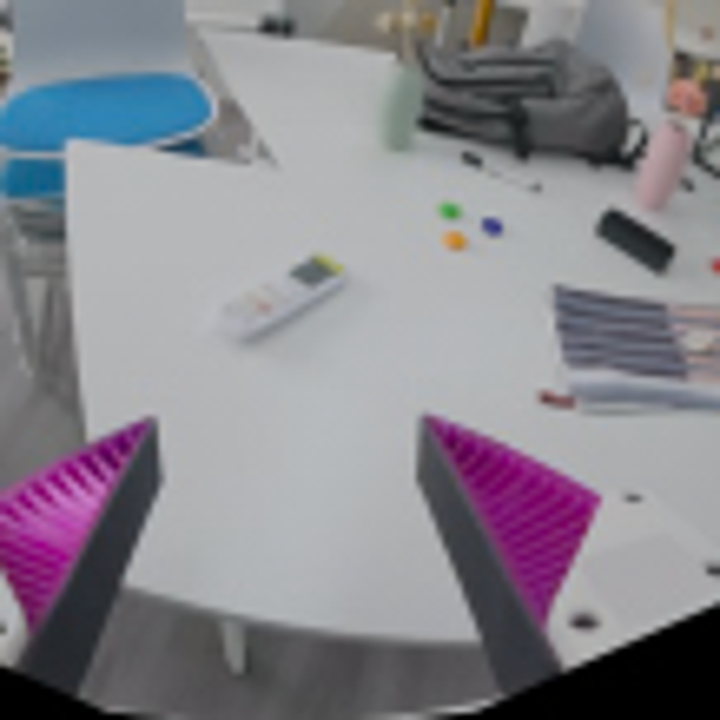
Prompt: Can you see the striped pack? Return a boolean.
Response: true

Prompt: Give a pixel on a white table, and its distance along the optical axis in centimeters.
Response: (280, 432), 51.5 centimeters

